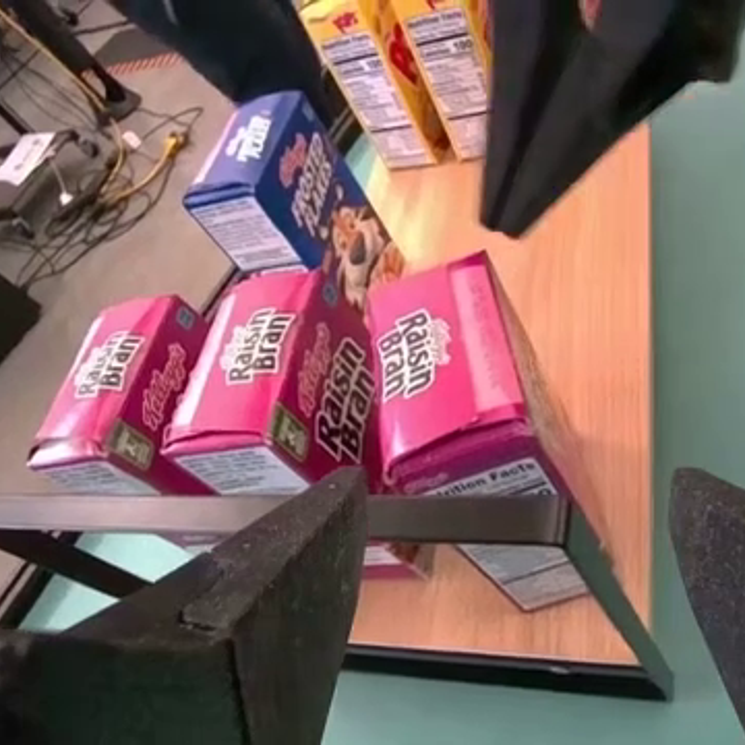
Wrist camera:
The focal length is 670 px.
- required lateral move for the pink cardboard cereal box near (96,454): left
- left-right and up-down from the gripper's centerline to the yellow box near (363,65) (millimeters): 70 left, 97 up
